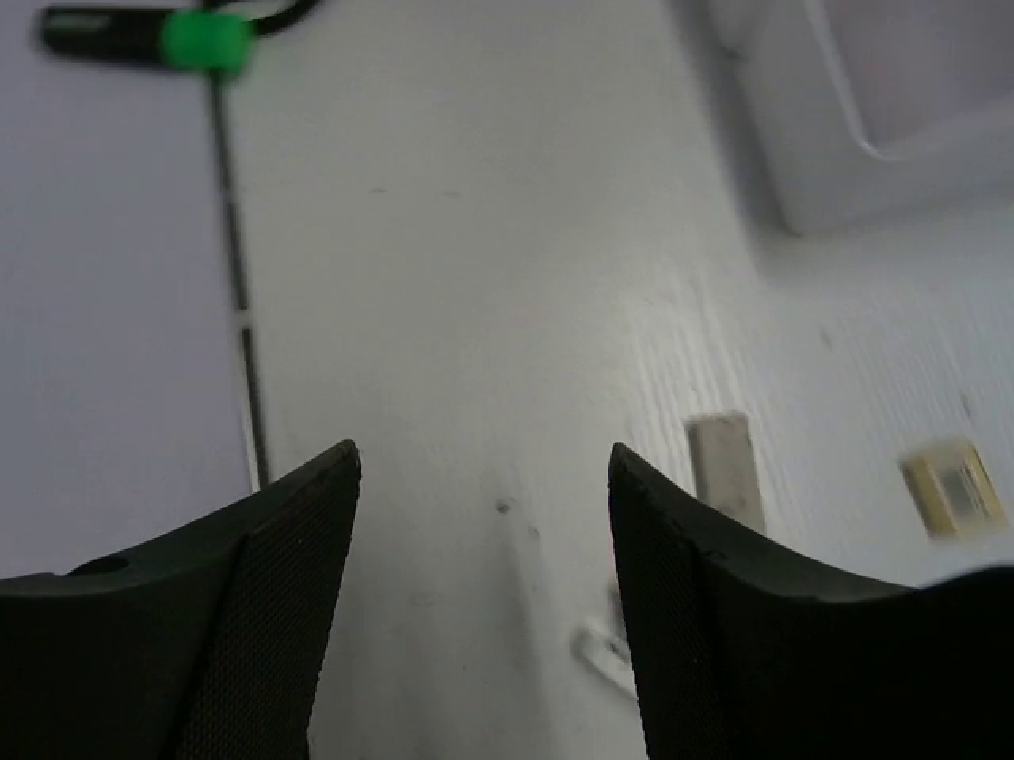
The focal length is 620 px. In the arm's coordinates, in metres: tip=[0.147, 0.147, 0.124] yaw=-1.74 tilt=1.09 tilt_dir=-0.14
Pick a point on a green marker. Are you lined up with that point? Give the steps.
Green marker: at (159, 35)
Spot straight below the gripper: (506, 483)
Error right in the image ≈ -0.164 m
Error up in the image ≈ 0.206 m
Image right, in the arm's axes = (cos(yaw), sin(yaw)) = (cos(-1.74), sin(-1.74)) = (-0.168, -0.986)
Image up, in the arm's axes = (-sin(yaw), cos(yaw)) = (0.986, -0.168)
Move = error right × image right + error up × image up = -0.164 × (-0.168, -0.986) + 0.206 × (0.986, -0.168) = (0.231, 0.127) m
New position = tip + move = (0.147, 0.147) + (0.231, 0.127) = (0.378, 0.274) m
Length of the move = √(0.231² + 0.127²) = 0.264 m
Lined up (within 0.02 m)? 0.264 ≥ 0.02, so no
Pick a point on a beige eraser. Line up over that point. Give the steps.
Beige eraser: at (726, 467)
Spot straight below the gripper: (506, 483)
Error right in the image ≈ 0.089 m
Error up in the image ≈ 0.006 m
Image right, in the arm's axes = (cos(yaw), sin(yaw)) = (cos(-1.74), sin(-1.74)) = (-0.168, -0.986)
Image up, in the arm's axes = (-sin(yaw), cos(yaw)) = (0.986, -0.168)
Move = error right × image right + error up × image up = 0.089 × (-0.168, -0.986) + 0.006 × (0.986, -0.168) = (-0.009, -0.089) m
New position = tip + move = (0.147, 0.147) + (-0.009, -0.089) = (0.138, 0.058) m
Length of the move = √((-0.009)² + (-0.089)²) = 0.089 m
Lined up already (within 0.02 m)? 0.089 ≥ 0.02, so no
